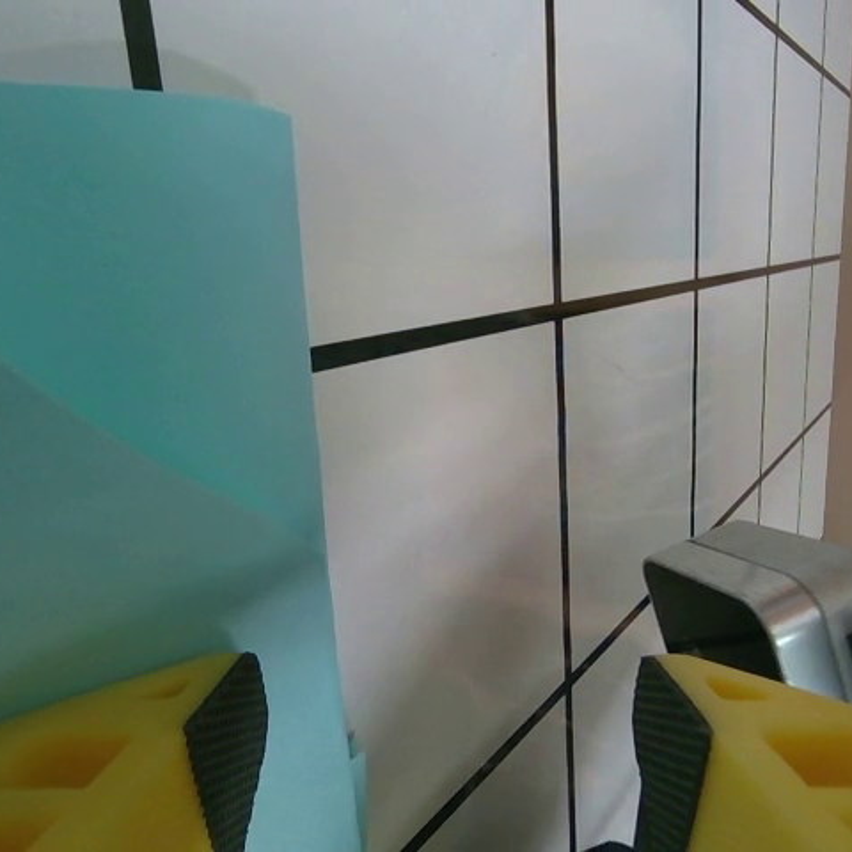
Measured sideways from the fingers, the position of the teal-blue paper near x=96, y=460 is 4 centimetres left.
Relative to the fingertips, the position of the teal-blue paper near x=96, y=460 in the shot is higher.
